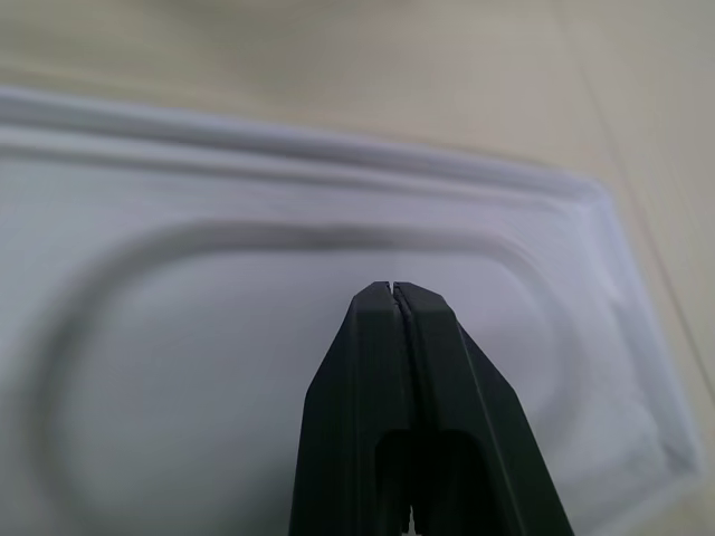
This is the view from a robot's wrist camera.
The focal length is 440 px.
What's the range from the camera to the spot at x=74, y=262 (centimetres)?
8.6 cm
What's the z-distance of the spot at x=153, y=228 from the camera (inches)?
3.8 in
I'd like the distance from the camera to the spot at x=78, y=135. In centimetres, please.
9.7 cm
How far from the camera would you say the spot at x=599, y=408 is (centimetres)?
13.3 cm
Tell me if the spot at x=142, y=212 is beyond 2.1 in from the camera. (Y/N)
Y
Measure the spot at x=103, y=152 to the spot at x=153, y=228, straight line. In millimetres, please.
21 mm
